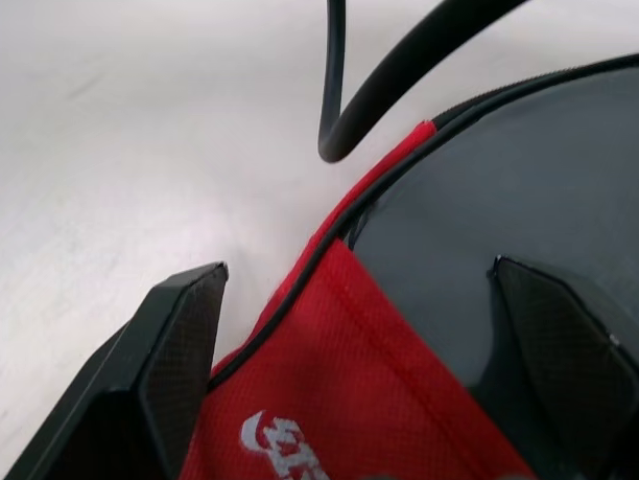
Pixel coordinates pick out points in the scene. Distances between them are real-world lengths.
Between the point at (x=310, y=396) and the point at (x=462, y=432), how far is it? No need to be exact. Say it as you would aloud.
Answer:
Three centimetres.
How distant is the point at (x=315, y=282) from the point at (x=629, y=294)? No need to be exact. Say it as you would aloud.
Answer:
Eight centimetres.
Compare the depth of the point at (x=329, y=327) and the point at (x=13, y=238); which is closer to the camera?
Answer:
The point at (x=329, y=327).
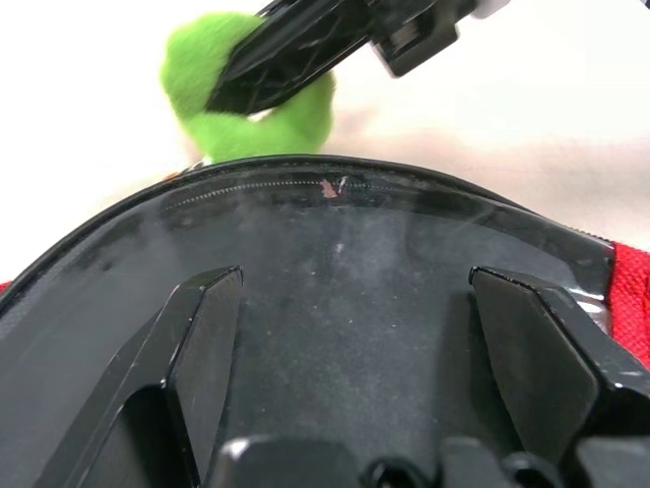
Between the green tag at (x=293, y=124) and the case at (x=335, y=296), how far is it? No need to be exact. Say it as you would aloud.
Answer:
Nine centimetres.
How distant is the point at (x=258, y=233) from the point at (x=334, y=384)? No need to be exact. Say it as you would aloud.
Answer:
Six centimetres.
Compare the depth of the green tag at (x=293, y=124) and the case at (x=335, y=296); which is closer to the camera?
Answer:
The case.
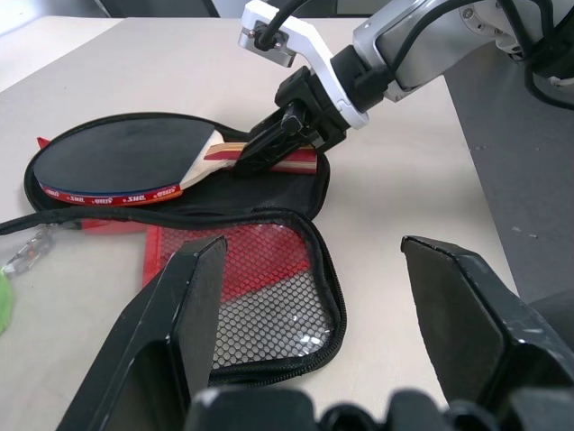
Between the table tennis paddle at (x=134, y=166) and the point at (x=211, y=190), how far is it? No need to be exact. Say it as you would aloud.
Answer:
Seven centimetres.
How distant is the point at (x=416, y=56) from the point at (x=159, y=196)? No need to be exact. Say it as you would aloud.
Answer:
Twenty-one centimetres.
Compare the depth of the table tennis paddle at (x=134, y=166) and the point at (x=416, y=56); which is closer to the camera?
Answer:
The point at (x=416, y=56).
